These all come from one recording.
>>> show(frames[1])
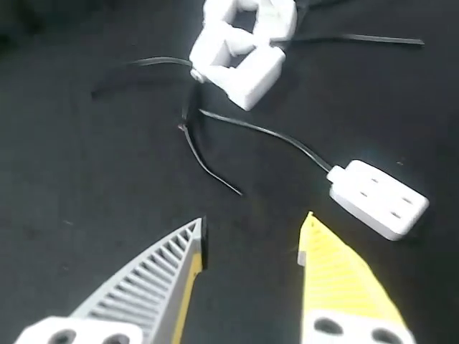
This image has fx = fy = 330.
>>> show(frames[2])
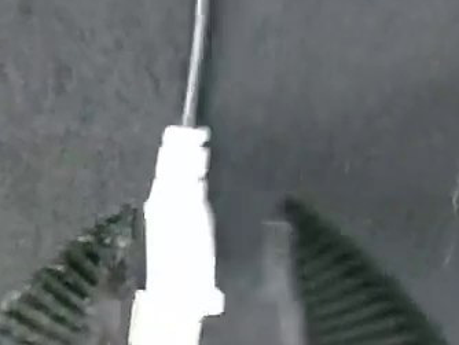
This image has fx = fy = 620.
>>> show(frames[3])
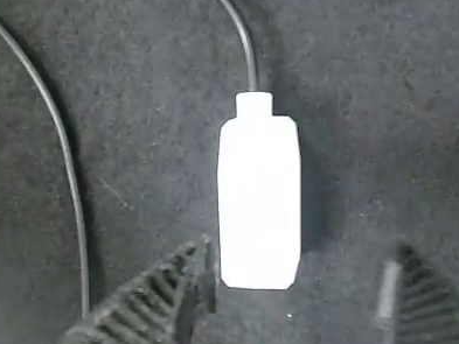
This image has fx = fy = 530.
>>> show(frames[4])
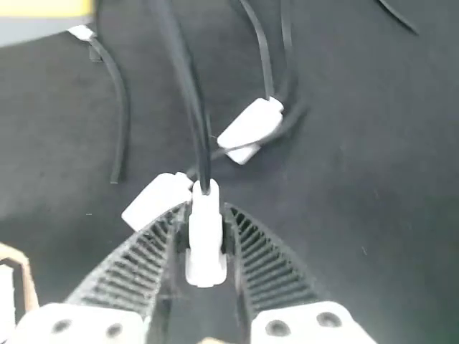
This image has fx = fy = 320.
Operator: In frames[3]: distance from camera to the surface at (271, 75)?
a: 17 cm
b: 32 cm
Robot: a
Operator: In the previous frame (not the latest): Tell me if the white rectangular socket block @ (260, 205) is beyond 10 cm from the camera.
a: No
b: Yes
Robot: b
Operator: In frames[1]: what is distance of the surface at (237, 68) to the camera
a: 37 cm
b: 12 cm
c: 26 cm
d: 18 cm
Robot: c
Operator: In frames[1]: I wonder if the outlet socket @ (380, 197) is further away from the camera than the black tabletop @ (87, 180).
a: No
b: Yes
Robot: a
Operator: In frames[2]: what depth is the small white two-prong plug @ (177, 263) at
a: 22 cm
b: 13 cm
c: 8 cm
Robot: b
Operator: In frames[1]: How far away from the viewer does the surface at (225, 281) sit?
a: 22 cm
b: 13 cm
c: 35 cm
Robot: a
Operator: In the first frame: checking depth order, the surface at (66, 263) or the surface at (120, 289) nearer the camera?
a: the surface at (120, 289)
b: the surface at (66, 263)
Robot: a
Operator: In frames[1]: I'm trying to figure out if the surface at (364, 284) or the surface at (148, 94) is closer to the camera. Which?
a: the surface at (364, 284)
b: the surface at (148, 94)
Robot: a
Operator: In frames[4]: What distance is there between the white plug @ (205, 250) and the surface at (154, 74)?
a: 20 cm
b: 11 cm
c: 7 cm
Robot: a
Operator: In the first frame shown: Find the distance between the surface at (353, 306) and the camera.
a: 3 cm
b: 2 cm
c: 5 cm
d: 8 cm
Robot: d
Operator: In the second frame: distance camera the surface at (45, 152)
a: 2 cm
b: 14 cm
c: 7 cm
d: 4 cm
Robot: b
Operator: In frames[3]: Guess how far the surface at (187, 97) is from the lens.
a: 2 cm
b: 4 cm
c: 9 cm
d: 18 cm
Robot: d
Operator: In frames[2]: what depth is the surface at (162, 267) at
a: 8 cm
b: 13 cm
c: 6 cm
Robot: b
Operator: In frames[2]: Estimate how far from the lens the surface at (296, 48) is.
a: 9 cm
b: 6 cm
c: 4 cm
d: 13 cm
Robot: d
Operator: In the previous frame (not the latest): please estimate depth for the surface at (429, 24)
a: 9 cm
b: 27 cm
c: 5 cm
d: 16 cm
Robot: d
